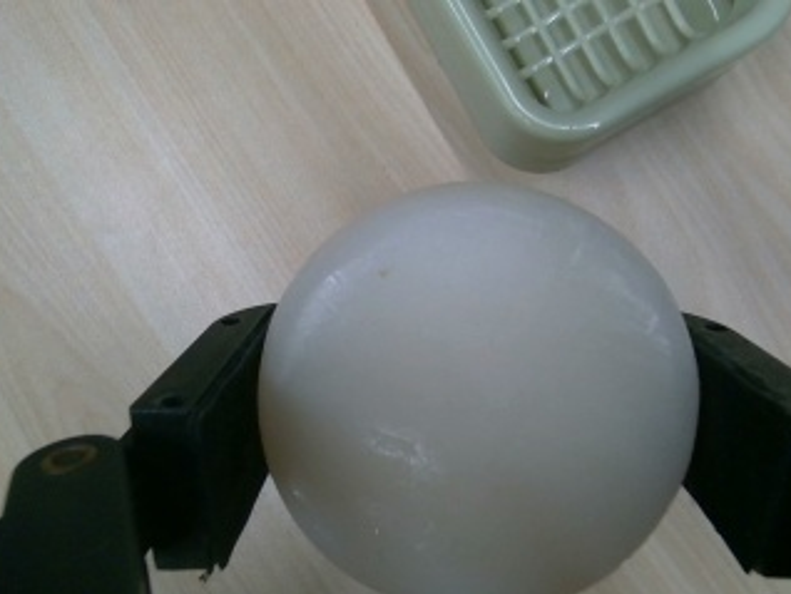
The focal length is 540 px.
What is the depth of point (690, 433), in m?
0.077
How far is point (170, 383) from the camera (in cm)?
7.0
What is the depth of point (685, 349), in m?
0.076
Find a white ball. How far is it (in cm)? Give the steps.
Position in the image: (478, 369)
Endpoints: (259, 390), (695, 390)
Span in pixels = 695 - 259 = 436 px
Actual span: about 6.2 cm
Distance from the camera = focal length * actual span / span in pixels = 540 * 6.2 / 436 = 7.7 cm
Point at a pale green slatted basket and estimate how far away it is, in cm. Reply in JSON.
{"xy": [565, 68], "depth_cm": 15.5}
